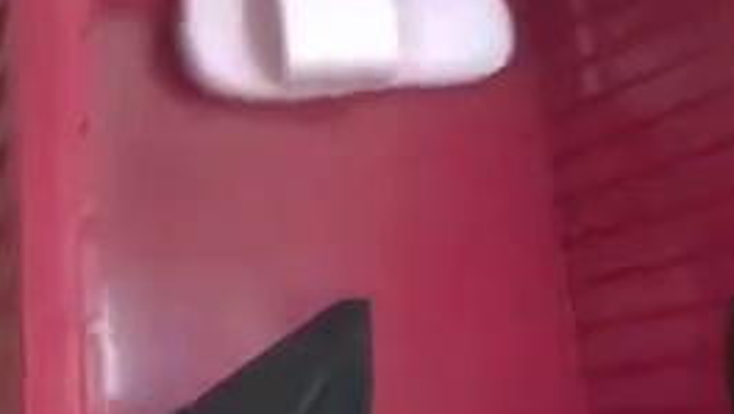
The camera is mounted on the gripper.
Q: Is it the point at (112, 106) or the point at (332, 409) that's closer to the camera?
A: the point at (332, 409)
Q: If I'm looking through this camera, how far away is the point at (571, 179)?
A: 65 cm
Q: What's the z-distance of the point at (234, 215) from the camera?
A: 53 cm
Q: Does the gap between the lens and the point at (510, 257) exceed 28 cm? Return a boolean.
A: true
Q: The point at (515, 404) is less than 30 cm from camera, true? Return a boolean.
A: false
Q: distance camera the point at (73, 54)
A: 30 cm
